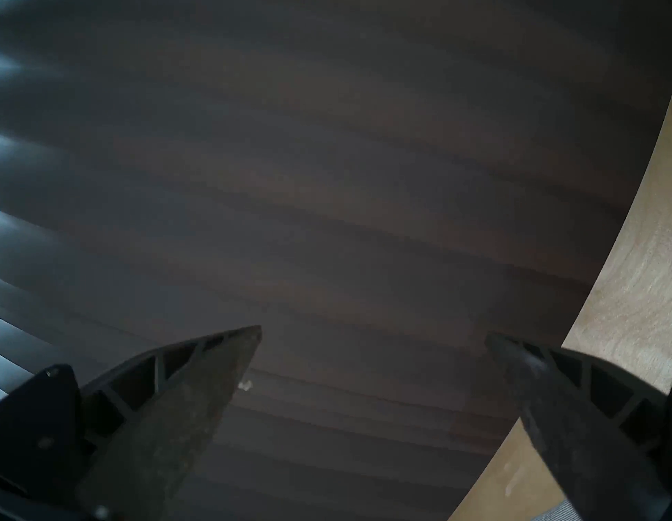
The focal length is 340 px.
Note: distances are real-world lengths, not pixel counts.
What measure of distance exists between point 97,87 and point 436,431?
1284 mm

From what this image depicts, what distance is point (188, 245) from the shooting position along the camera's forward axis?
0.820 meters

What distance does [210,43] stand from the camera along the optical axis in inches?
25.03

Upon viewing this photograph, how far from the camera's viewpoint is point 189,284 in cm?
86.1

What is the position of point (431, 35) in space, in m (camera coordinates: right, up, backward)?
(0.181, 0.444, -0.590)

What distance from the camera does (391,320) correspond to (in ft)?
2.779

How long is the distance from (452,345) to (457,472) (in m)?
0.523

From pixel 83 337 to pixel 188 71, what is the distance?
0.833 meters

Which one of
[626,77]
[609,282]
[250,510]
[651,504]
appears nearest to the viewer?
[651,504]

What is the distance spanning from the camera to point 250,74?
653 millimetres

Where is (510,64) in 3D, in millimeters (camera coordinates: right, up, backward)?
(349, 400, -594)

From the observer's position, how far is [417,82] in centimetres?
62.8

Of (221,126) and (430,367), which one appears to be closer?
(221,126)

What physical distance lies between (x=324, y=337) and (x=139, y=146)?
0.641 meters

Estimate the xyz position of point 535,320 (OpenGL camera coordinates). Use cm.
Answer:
(51.8, -16.3, -81.3)

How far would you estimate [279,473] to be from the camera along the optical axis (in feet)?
3.560

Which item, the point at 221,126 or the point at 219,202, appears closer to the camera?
the point at 221,126

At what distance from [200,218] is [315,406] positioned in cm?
60.7

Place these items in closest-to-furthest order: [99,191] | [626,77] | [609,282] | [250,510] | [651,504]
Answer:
[651,504] < [609,282] < [626,77] < [99,191] < [250,510]

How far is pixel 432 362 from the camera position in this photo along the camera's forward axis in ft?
2.908

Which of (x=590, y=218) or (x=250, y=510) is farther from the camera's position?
(x=250, y=510)

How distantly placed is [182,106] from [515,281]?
2.851 feet

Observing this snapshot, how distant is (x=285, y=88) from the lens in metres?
0.657
